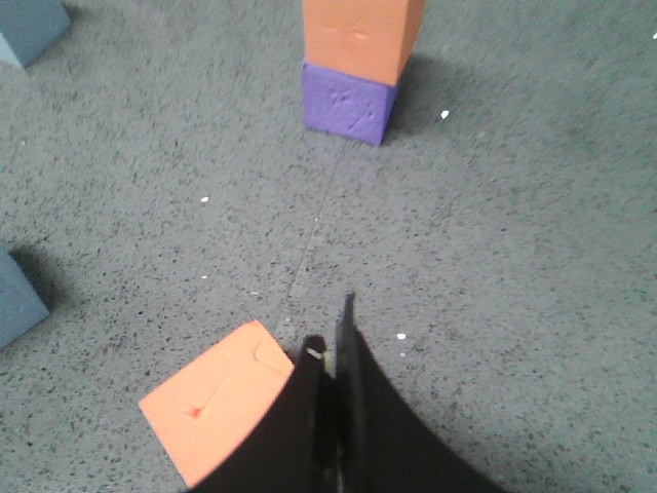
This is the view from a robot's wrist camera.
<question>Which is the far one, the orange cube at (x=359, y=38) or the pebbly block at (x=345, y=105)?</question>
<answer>the pebbly block</answer>
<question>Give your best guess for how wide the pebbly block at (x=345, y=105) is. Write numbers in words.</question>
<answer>six centimetres</answer>
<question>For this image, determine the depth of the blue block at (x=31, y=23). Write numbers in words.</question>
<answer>forty-one centimetres</answer>
